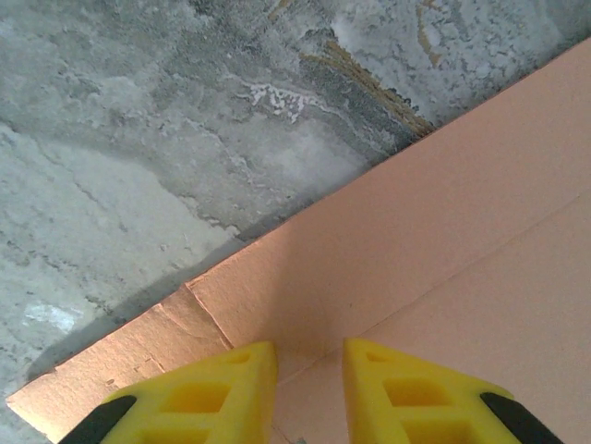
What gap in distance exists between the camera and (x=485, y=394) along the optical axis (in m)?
0.062

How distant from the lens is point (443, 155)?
0.092 m

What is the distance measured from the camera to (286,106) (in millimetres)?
80

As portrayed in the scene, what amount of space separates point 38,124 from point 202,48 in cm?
3.5

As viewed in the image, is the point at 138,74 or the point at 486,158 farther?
the point at 486,158

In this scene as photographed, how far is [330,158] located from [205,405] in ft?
0.195

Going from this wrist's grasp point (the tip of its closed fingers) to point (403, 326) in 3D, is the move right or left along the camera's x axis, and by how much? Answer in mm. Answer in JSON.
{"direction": "right", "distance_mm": 27}

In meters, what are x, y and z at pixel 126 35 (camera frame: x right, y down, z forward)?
(-0.034, -0.036, 0.070)

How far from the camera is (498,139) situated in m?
0.094

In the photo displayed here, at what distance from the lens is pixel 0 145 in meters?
0.068

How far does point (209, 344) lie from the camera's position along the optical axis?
8.6 centimetres

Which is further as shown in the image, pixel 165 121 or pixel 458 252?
pixel 458 252

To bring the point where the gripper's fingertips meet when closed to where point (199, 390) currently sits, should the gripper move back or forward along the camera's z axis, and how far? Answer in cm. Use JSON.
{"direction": "back", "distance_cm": 2.2}

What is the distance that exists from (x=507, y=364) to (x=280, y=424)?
0.242 ft

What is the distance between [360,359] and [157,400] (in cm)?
4.0

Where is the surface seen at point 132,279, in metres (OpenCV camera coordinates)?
(-0.037, 0.013, 0.080)

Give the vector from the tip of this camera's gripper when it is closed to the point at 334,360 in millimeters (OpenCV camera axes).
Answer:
(8, 1, 3)

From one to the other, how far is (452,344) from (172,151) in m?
0.093

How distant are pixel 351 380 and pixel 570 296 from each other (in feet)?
0.277

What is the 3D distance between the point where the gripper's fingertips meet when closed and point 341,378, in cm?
1.3

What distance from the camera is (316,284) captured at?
3.54 inches

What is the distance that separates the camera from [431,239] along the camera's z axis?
0.095 m

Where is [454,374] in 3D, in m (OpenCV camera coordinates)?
(0.030, 0.029, 0.070)

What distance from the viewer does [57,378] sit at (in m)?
0.080
